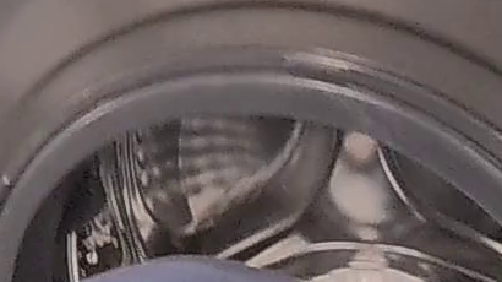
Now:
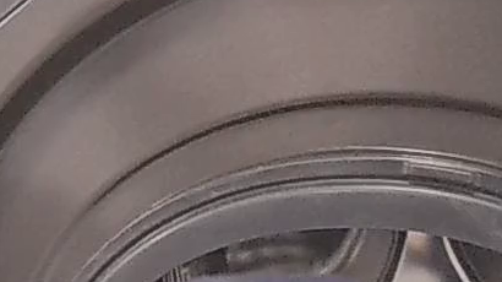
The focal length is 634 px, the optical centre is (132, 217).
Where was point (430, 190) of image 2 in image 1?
[312, 83]
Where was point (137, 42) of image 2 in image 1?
out of view
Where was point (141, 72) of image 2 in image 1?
out of view
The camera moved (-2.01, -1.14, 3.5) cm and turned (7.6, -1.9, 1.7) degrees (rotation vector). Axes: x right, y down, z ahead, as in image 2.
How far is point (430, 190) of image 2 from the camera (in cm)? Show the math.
In image 1: (312, 83)
Lens distortion: too large to triangulate
Depth by eye: about 17.4 cm
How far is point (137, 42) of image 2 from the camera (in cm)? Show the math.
In image 1: out of view, so can't triangulate
Depth by eye: about 21.1 cm
